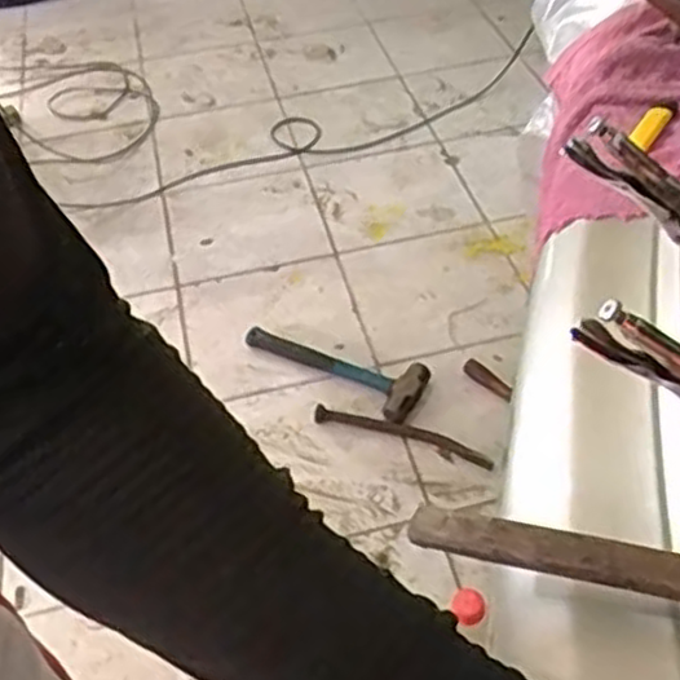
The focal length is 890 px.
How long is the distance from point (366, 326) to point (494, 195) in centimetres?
41.8

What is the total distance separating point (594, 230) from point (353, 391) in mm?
795

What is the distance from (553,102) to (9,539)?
0.78 metres

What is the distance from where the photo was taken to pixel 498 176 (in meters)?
1.80

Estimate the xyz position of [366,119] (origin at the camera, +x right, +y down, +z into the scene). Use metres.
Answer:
(0.062, -0.513, 2.063)

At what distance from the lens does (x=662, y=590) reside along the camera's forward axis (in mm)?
441

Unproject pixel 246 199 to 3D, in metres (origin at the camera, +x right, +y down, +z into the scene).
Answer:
(-0.199, -0.298, 1.887)

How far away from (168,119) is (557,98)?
1.38 m

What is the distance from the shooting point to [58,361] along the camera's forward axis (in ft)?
1.08

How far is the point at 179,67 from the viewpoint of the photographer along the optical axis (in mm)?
2330

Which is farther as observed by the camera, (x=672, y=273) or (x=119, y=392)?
(x=672, y=273)

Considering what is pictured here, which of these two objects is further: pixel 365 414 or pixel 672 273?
pixel 365 414

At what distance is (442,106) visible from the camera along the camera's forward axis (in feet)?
6.84

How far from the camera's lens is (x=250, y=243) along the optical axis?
180.2 cm

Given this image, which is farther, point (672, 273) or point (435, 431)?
point (435, 431)

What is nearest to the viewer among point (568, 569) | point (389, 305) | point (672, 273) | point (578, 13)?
point (568, 569)

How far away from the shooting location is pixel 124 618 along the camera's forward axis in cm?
34.7

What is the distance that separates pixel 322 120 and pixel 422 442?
974mm

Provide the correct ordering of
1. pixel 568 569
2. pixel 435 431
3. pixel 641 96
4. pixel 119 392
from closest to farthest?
1. pixel 119 392
2. pixel 568 569
3. pixel 641 96
4. pixel 435 431

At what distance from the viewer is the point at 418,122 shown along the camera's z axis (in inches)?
80.24

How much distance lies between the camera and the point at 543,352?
80.7cm

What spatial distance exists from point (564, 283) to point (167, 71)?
71.01 inches

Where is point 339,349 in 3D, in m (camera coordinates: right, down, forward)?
(-0.001, 0.016, 1.532)
